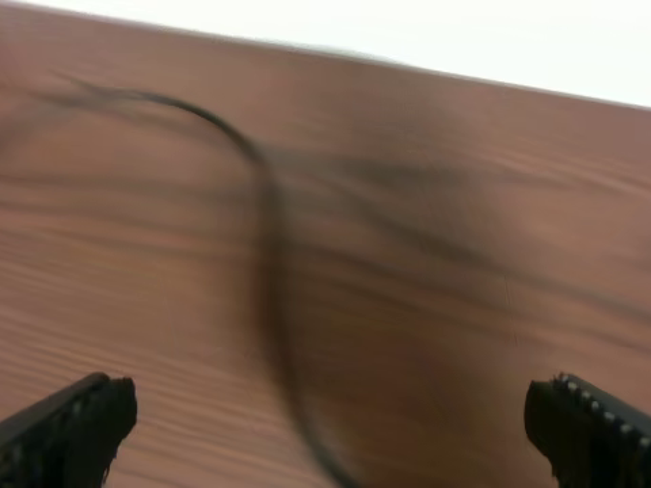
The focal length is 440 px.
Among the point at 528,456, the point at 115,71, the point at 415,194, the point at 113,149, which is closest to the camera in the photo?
the point at 528,456

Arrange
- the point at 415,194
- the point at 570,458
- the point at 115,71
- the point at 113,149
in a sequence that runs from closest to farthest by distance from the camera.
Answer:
the point at 570,458
the point at 415,194
the point at 113,149
the point at 115,71

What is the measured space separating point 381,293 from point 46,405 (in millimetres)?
171

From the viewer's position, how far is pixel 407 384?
8.24 inches

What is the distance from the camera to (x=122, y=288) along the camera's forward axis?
0.235 meters

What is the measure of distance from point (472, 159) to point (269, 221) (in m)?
0.124

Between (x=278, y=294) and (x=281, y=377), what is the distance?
4.2 cm

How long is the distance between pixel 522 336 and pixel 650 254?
0.283 feet

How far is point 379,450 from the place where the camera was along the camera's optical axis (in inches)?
7.81

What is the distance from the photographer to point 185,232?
0.809 feet

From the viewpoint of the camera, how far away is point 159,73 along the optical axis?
29.5 cm

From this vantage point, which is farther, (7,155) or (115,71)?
(115,71)

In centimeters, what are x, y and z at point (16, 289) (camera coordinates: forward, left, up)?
(23.8, 16.6, -2.4)

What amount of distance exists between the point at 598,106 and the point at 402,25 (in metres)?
0.131

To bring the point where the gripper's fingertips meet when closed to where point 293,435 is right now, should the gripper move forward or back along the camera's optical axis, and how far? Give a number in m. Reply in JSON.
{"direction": "forward", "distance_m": 0.108}

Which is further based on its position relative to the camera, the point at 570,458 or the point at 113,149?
the point at 113,149

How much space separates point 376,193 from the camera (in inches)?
9.87

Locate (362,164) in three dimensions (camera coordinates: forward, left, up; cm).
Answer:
(25.9, -2.2, 4.7)

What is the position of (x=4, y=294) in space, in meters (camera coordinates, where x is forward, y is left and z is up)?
(0.237, 0.171, -0.027)

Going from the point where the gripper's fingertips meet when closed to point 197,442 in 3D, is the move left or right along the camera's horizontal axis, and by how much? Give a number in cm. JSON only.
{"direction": "left", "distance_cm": 6.0}

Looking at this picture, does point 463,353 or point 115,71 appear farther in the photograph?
point 115,71

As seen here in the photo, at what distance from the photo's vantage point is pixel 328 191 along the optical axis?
0.253 m

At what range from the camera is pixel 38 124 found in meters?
0.282

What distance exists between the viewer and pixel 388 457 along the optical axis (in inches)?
7.76

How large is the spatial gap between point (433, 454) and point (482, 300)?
0.256ft

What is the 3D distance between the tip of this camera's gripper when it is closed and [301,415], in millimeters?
121

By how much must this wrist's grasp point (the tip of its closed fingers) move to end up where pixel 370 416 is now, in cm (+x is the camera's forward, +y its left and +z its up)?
(10.9, -2.0, -4.7)
